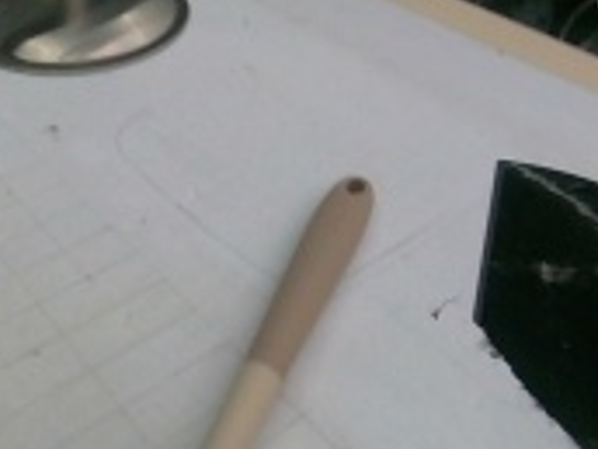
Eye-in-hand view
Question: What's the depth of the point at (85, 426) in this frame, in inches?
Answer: Depth: 9.7in.

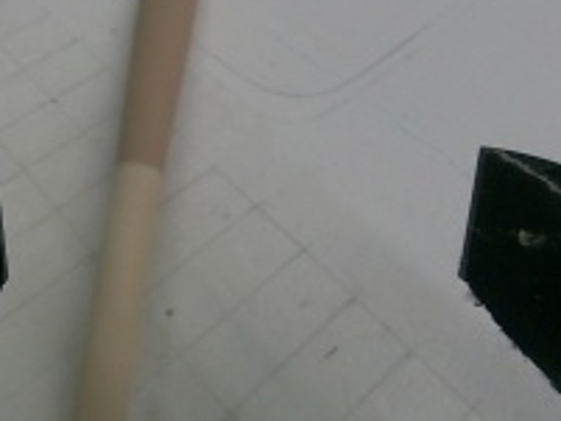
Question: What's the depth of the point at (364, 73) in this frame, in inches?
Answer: Depth: 8.8in.

